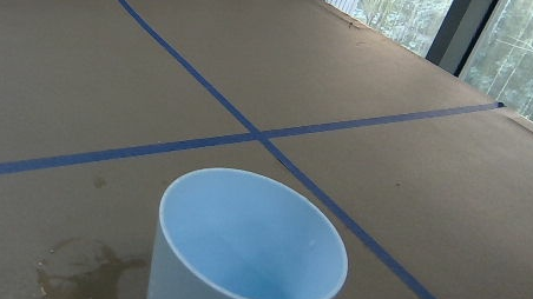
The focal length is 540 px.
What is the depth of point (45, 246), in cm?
29.3
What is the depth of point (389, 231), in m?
0.383
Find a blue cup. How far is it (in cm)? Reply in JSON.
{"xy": [250, 263], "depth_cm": 25.6}
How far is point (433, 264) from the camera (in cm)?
36.3
